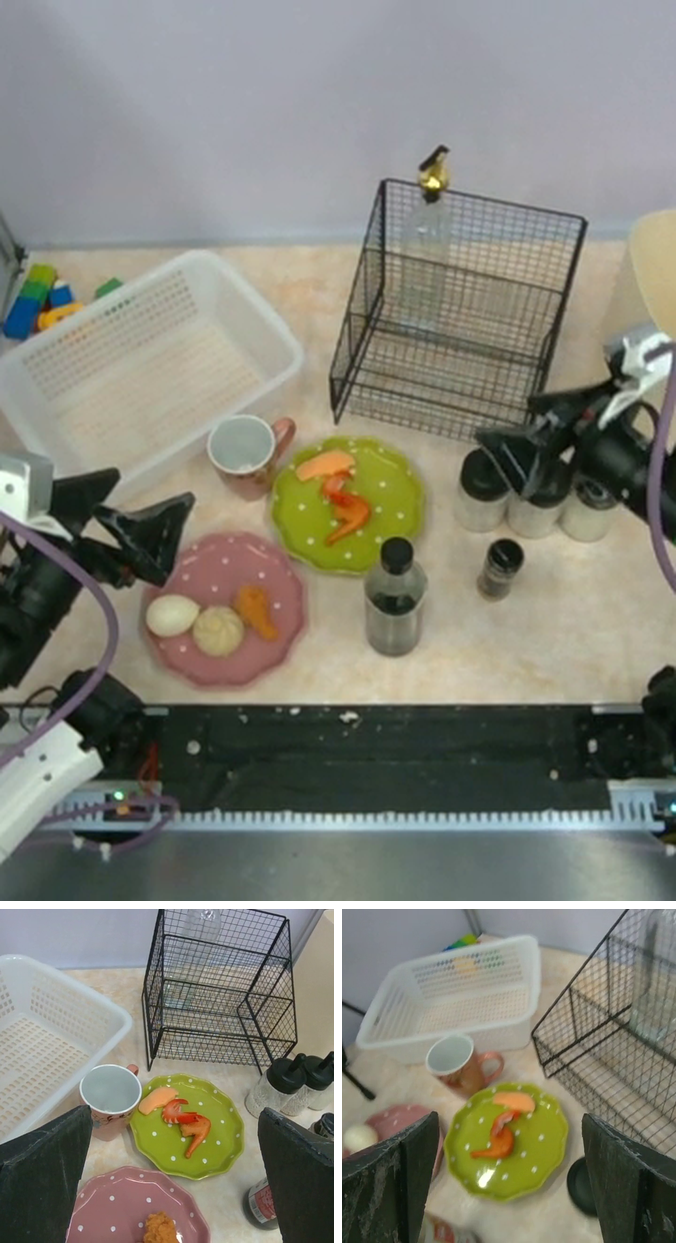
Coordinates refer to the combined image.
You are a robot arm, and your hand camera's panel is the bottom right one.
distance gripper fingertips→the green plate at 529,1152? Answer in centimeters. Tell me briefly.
The distance from the fingertips to the green plate at 529,1152 is 31.2 cm.

